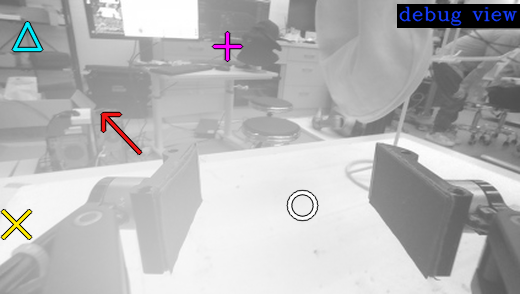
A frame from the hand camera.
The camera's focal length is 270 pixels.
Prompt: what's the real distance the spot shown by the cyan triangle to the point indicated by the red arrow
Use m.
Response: 1.62 metres

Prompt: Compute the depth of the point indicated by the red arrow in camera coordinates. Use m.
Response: 1.63 metres

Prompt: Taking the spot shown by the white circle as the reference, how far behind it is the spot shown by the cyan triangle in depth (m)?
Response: 2.05 metres

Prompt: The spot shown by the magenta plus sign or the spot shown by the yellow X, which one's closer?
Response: the spot shown by the yellow X

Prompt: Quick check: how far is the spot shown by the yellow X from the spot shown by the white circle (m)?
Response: 0.33 metres

